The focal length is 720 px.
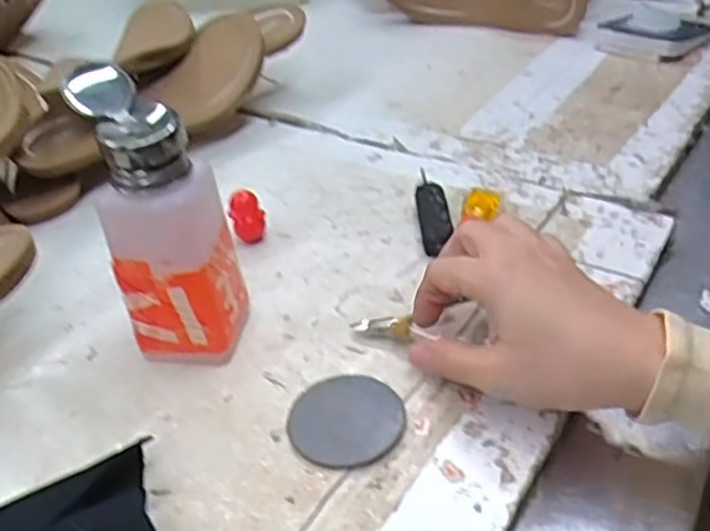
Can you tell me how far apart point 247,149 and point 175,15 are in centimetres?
17.0

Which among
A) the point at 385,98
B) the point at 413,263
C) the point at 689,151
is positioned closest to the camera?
the point at 413,263

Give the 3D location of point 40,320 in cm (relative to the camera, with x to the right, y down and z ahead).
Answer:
(-19.4, 3.4, 44.6)

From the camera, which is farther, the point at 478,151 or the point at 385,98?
the point at 385,98

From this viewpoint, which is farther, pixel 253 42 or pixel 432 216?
pixel 253 42

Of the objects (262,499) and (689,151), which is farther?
(689,151)

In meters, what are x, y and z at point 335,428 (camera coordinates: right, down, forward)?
(-0.010, 0.081, 0.358)

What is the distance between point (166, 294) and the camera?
1.242ft

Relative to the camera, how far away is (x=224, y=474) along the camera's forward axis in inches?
13.61

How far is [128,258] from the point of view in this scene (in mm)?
369

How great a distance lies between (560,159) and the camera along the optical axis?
557 mm

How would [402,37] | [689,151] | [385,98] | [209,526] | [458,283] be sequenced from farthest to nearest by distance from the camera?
[402,37], [385,98], [689,151], [458,283], [209,526]

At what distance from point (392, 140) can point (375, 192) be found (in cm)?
7.5

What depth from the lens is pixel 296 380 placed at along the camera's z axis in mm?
392

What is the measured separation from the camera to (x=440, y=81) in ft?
2.257

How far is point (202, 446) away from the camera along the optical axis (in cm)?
36.0

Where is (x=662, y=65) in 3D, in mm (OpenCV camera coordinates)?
(285, -186, 671)

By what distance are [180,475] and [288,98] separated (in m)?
0.415

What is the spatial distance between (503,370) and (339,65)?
0.474 metres

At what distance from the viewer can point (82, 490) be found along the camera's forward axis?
0.326 metres

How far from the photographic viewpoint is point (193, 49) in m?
0.642

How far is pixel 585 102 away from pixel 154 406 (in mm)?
447

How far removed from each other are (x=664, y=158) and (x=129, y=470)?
436 millimetres
